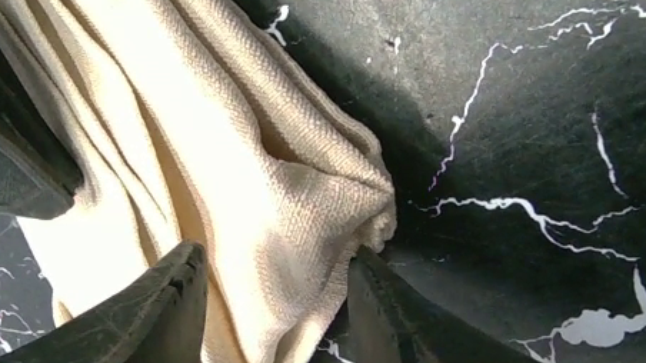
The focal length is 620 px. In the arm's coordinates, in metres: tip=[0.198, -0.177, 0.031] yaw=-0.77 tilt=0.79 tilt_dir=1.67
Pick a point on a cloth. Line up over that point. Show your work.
Cloth: at (226, 160)
Going straight down, the gripper lands at: (278, 252)
Error right in the picture ≈ -0.017 m
Error up in the picture ≈ 0.019 m
Picture right, in the arm's axes = (cos(yaw), sin(yaw)) = (cos(-0.77), sin(-0.77)) = (0.718, -0.696)
Picture up, in the arm's axes = (-sin(yaw), cos(yaw)) = (0.696, 0.718)
Move = error right × picture right + error up × picture up = -0.017 × (0.718, -0.696) + 0.019 × (0.696, 0.718) = (0.001, 0.025) m
Goal = tip + move = (0.198, -0.177) + (0.001, 0.025) = (0.199, -0.152) m
Distance to move = √(0.001² + 0.025²) = 0.025 m
Already lined up (within 0.02 m)? 0.025 ≥ 0.02, so no
